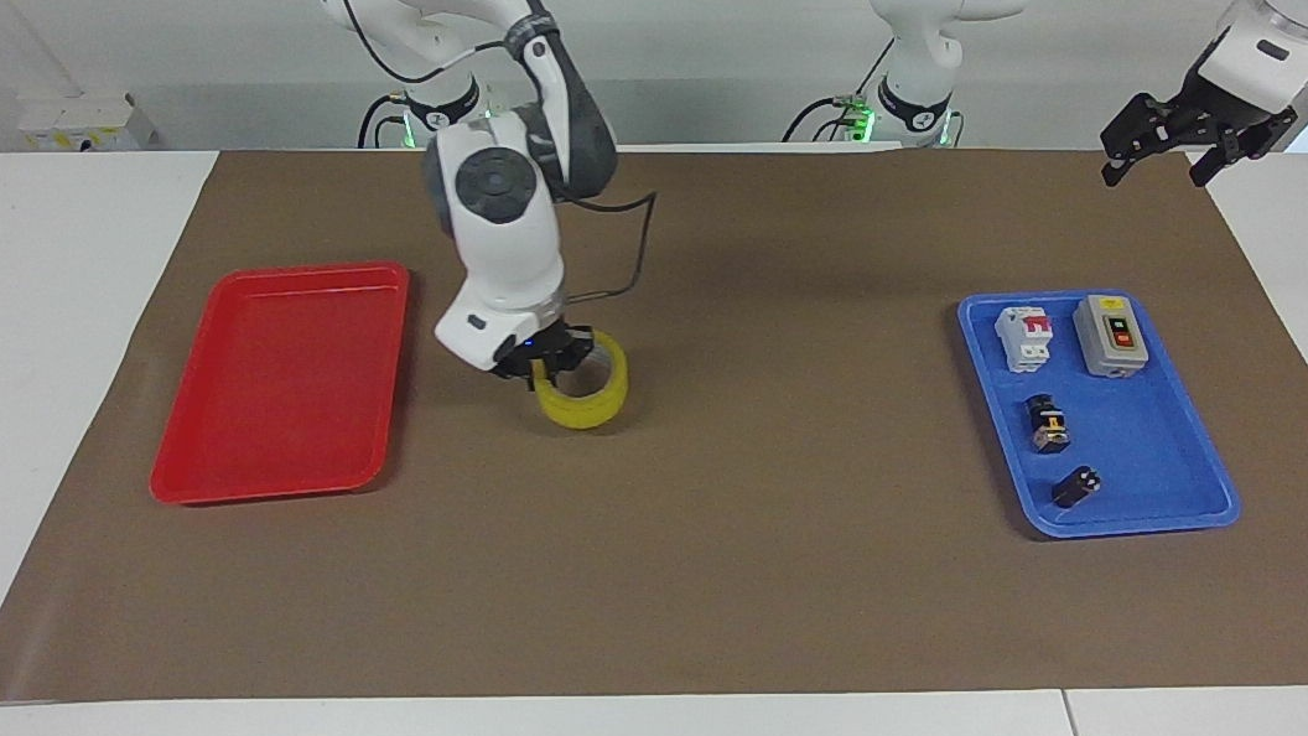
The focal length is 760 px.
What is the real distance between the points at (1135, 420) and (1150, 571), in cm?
19.4
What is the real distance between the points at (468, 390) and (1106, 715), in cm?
80.0
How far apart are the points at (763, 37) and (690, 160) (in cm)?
72.5
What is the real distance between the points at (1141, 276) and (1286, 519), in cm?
36.2
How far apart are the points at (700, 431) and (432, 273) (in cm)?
45.3
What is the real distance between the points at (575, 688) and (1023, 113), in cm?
185.3
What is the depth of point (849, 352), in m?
1.027
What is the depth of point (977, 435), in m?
0.955
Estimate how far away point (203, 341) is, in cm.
98.8
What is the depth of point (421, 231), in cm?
113.6
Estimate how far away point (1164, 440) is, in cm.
95.7
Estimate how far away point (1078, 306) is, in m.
1.041
